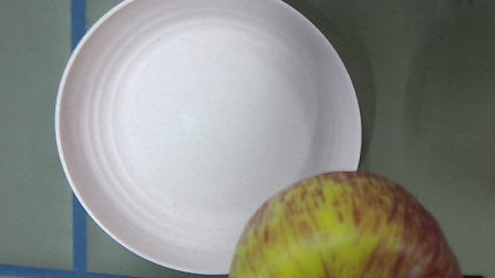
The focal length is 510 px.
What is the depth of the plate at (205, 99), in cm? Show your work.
Real size ≈ 19.7 cm
Edge pixels: (85, 208), (312, 25)
Apparent size = √((312 - 85)² + (208 - 25)²) = 292 px
Depth = focal length × real size / apparent size = 510 × 19.7 / 292 = 34.4 cm
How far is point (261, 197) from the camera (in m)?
0.37
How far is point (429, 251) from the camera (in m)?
0.13
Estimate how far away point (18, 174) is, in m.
0.37
